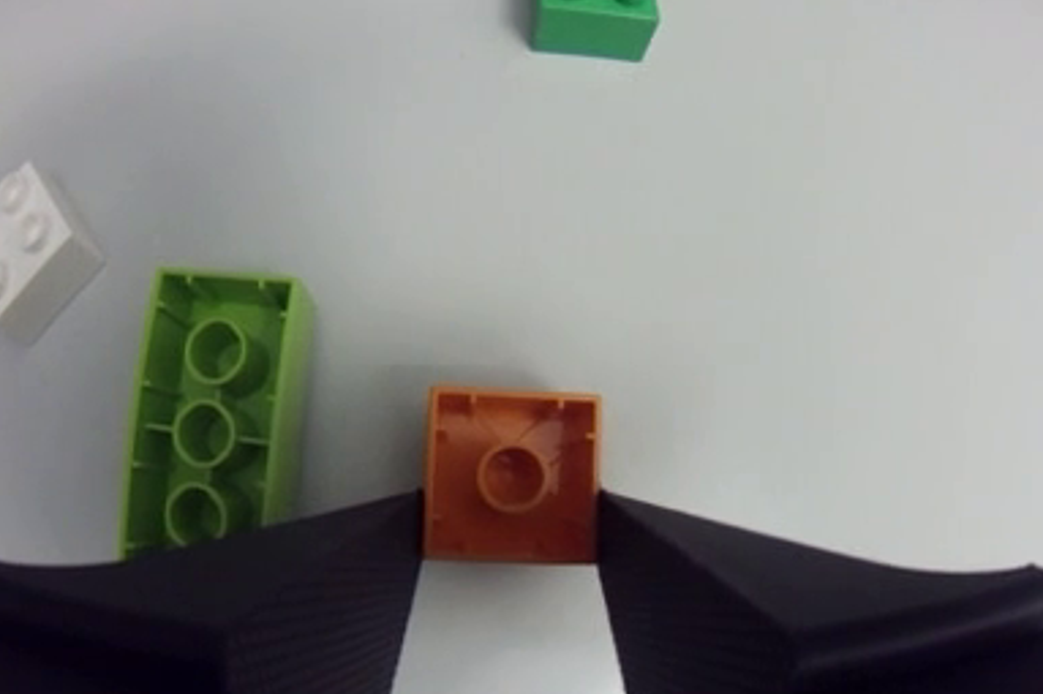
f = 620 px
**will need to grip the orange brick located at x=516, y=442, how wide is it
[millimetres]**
31 mm

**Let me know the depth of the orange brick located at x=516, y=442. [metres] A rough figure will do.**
0.11 m

